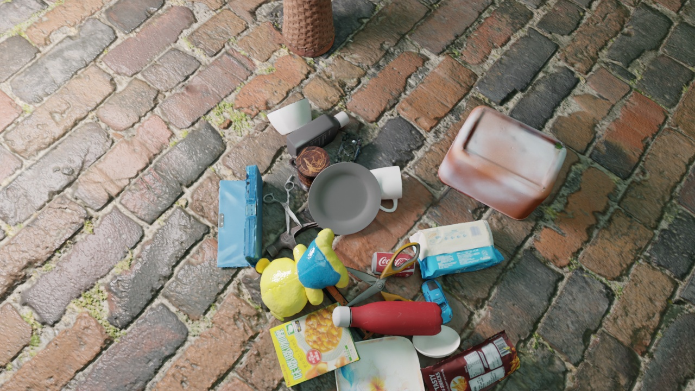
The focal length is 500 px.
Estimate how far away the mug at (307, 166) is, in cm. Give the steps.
Edge pixels: (326, 152), (300, 184)
Physical size ≈ 10.3 cm
Size in the image = √((326 - 300)² + (184 - 152)²) = 41 px
Distance from the camera = focal length × physical size / size in the image = 500 × 10.3 / 41 = 125.6 cm
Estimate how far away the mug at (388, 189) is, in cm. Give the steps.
Edge pixels: (383, 167), (393, 212)
Physical size ≈ 11.4 cm
Size in the image = √((393 - 383)² + (212 - 167)²) = 46 px
Distance from the camera = focal length × physical size / size in the image = 500 × 11.4 / 46 = 123.9 cm
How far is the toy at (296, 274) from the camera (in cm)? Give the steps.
Edge pixels: (261, 299), (341, 261)
Physical size ≈ 19.5 cm
Size in the image = √((341 - 261)² + (299 - 261)²) = 89 px
Distance from the camera = focal length × physical size / size in the image = 500 × 19.5 / 89 = 109.6 cm
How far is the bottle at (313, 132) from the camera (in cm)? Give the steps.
Edge pixels: (287, 149), (348, 115)
Physical size ≈ 17.9 cm
Size in the image = √((348 - 287)² + (149 - 115)²) = 70 px
Distance from the camera = focal length × physical size / size in the image = 500 × 17.9 / 70 = 127.9 cm
